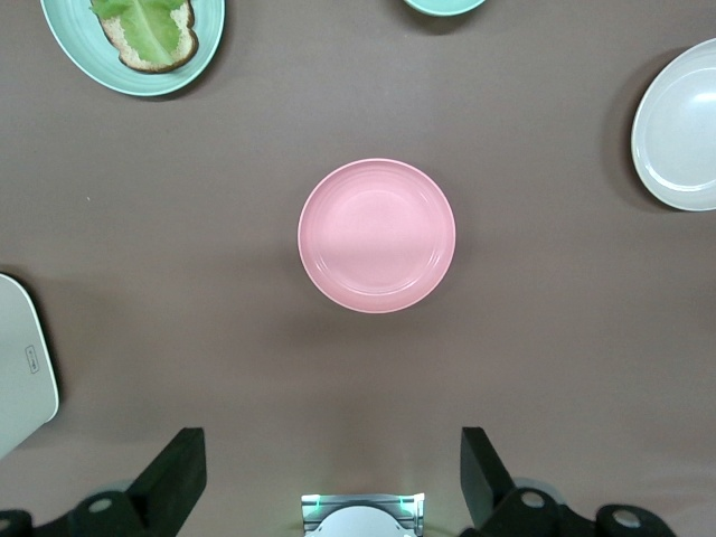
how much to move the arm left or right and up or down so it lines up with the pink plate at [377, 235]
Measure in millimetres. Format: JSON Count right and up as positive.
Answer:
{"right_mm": 30, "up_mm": 76}
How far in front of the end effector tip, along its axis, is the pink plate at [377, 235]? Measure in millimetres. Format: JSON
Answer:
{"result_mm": 410}
